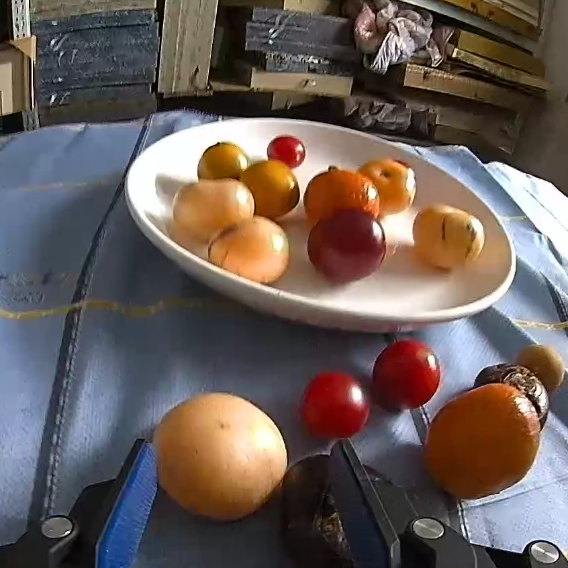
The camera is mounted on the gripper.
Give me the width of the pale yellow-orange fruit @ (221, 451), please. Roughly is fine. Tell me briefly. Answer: Probably around 4 cm.
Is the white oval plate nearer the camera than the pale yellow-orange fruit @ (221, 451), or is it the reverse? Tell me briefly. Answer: Going with the pale yellow-orange fruit.
